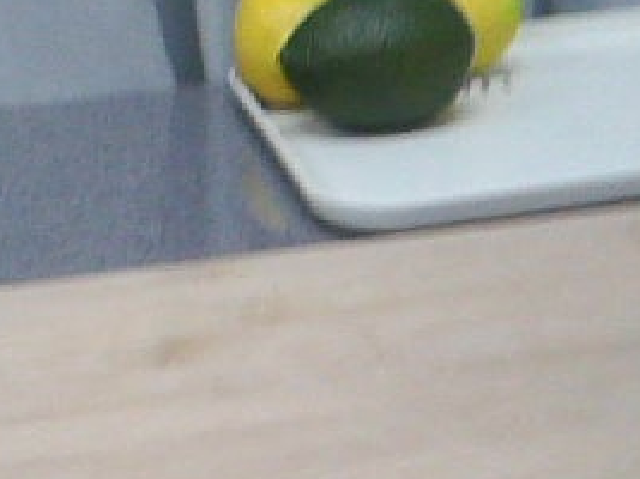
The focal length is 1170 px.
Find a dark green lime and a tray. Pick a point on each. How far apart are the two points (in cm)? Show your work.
Dark green lime: pixel (377, 58), depth ~ 50.7 cm
Tray: pixel (612, 104), depth ~ 55.3 cm
Difference in the image plane ~ 11.7 cm
Depth difference = 55.3 - 50.7 = 4.6 cm
Distance = sqrt(difference in the image plane**2 + depth difference**2) = sqrt(11.7**2 + 4.6**2) = 12.6 cm
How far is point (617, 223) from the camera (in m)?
0.381
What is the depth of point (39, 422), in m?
0.290
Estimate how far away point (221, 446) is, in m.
0.272
